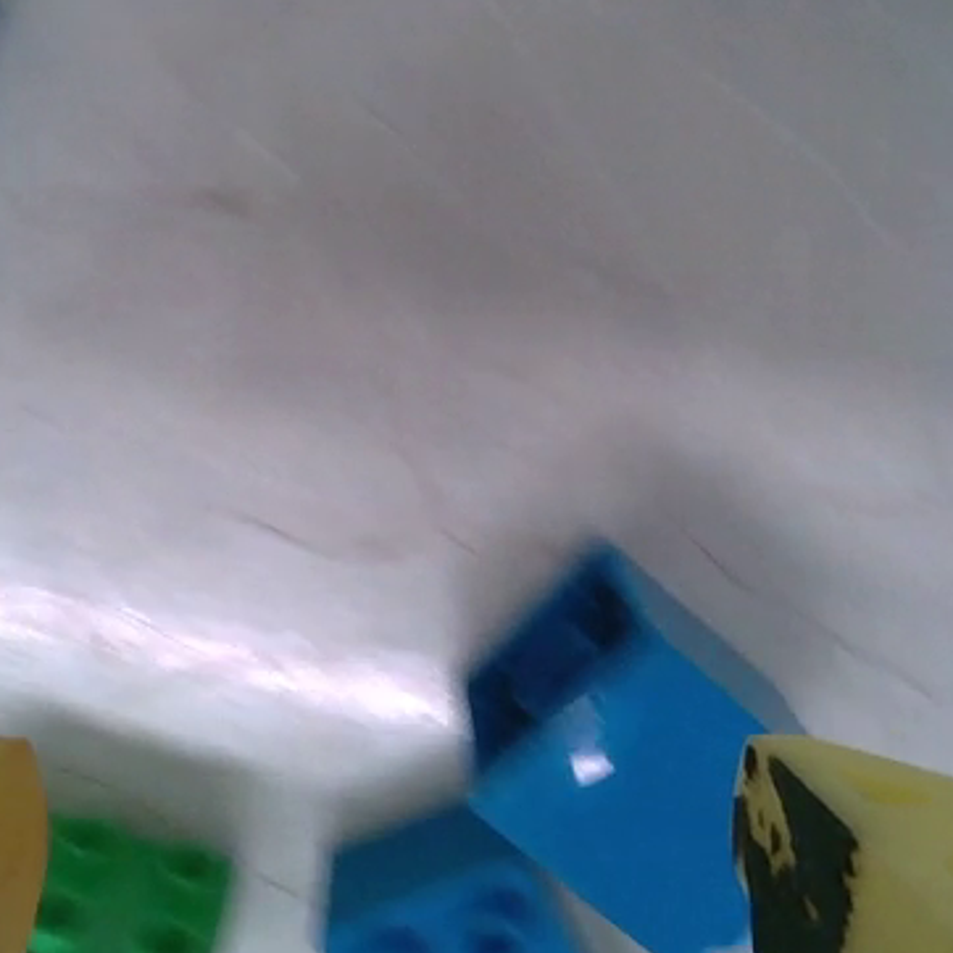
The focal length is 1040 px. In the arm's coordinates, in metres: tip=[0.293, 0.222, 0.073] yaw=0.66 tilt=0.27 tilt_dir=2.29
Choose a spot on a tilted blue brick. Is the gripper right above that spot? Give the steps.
Tilted blue brick: at (622, 741)
Spot straight below the gripper: (392, 566)
Gap right in the picture ≈ 0.027 m
Gap up in the picture ≈ -0.011 m
Picture right, in the arm's axes = (cos(yaw), sin(yaw)) = (cos(0.66), sin(0.66)) = (0.790, 0.613)
Picture up, in the arm's axes = (-sin(yaw), cos(yaw)) = (-0.613, 0.790)
Move = gap right × picture right + gap up × picture up = 0.027 × (0.790, 0.613) + (-0.011) × (-0.613, 0.790) = (0.028, 0.008) m
New position = tip + move = (0.293, 0.222) + (0.028, 0.008) = (0.321, 0.230) m
Length of the move = √(0.028² + 0.008²) = 0.029 m
Lined up (within 0.02 m)? 0.029 ≥ 0.02, so no
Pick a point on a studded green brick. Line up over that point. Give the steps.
Studded green brick: at (135, 925)
Spot straight below the gripper: (392, 566)
Gap right in the picture ≈ -0.037 m
Gap up in the picture ≈ -0.047 m
Picture right, in the arm's axes = (cos(yaw), sin(yaw)) = (cos(0.66), sin(0.66)) = (0.790, 0.613)
Picture up, in the arm's axes = (-sin(yaw), cos(yaw)) = (-0.613, 0.790)
Move = gap right × picture right + gap up × picture up = -0.037 × (0.790, 0.613) + (-0.047) × (-0.613, 0.790) = (0.000, -0.060) m
New position = tip + move = (0.293, 0.222) + (0.000, -0.060) = (0.293, 0.162) m
Length of the move = √(0.000² + (-0.060)²) = 0.060 m
Lined up before moving (within 0.02 m)? 0.060 ≥ 0.02, so no
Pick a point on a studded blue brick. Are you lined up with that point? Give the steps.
Studded blue brick: at (438, 938)
Spot straight below the gripper: (392, 566)
Gap right in the picture ≈ 0.006 m
Gap up in the picture ≈ -0.050 m
Picture right, in the arm's axes = (cos(yaw), sin(yaw)) = (cos(0.66), sin(0.66)) = (0.790, 0.613)
Picture up, in the arm's axes = (-sin(yaw), cos(yaw)) = (-0.613, 0.790)
Move = gap right × picture right + gap up × picture up = 0.006 × (0.790, 0.613) + (-0.050) × (-0.613, 0.790) = (0.035, -0.036) m
New position = tip + move = (0.293, 0.222) + (0.035, -0.036) = (0.328, 0.186) m
Length of the move = √(0.035² + (-0.036)²) = 0.050 m
Lined up (within 0.02 m)? 0.050 ≥ 0.02, so no
